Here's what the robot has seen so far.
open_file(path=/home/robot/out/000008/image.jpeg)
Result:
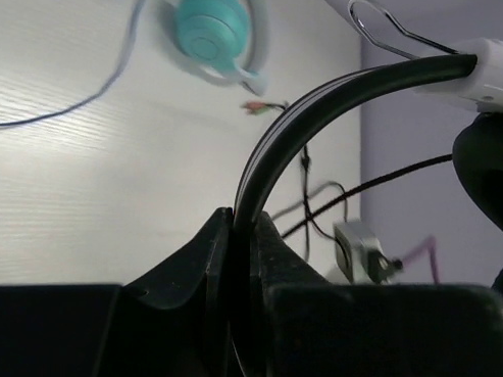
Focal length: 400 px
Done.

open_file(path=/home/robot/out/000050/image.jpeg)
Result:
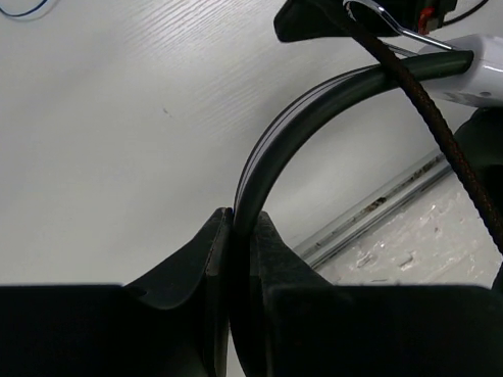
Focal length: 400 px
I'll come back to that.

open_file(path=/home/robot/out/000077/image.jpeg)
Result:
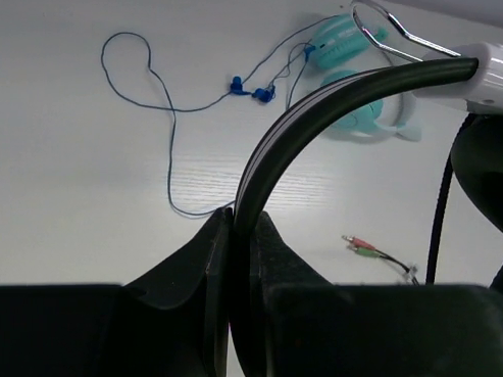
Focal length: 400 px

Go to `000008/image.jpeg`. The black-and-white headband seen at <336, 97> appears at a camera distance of 4.4 in.
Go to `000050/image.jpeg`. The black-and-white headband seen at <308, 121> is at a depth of 4.5 in.
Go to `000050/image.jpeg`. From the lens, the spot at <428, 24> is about 9.0 in away.
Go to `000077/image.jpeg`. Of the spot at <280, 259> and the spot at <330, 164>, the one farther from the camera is the spot at <330, 164>.
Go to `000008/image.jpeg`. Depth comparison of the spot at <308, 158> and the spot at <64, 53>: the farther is the spot at <308, 158>.
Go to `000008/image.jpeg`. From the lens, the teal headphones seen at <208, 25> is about 16.3 in away.
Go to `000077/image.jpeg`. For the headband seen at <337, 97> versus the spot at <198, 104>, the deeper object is the spot at <198, 104>.
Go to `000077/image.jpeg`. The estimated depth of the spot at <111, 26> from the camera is 19.3 in.
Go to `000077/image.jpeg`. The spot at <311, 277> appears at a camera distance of 3.4 in.
